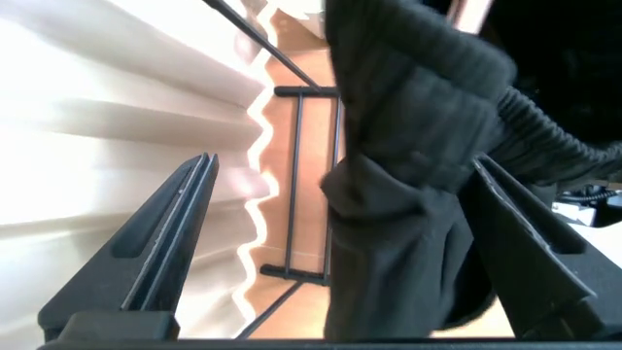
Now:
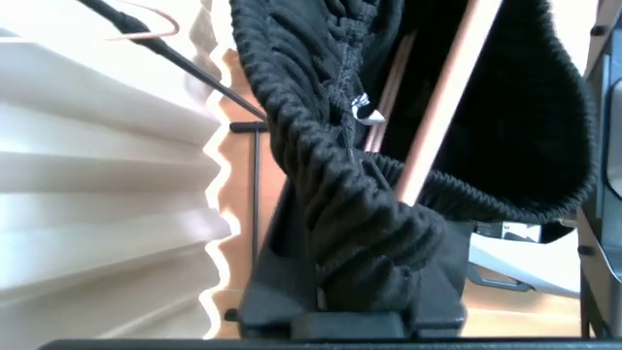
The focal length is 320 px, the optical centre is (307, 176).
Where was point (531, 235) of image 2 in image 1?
[582, 218]
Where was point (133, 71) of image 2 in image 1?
[187, 29]
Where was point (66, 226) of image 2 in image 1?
[127, 171]
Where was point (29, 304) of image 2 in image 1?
[98, 235]
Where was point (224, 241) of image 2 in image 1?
[263, 201]
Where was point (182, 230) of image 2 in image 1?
[226, 186]
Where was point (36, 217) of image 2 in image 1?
[103, 160]
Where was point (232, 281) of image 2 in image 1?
[269, 239]
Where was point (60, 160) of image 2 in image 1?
[123, 110]
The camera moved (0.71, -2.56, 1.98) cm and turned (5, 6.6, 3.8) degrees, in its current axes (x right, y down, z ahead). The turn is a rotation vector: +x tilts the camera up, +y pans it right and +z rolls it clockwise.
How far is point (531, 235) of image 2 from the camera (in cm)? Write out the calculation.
Match in image 1: (582, 218)
Lens distortion: small
With the camera's turn undone = (582, 218) rotated by (-5, -6.6, -3.8) degrees = (529, 226)
Disparity in y = 226 - 235 = -9 px, too small to triangulate
Depth by eye ≈ 87.2 cm
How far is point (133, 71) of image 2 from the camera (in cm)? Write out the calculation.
Match in image 1: (187, 29)
Lens distortion: small
With the camera's turn undone = (187, 29) rotated by (-5, -6.6, -3.8) degrees = (139, 64)
Disparity in y = 64 - 71 = -7 px, too small to triangulate
Depth by eye ≈ 89.0 cm
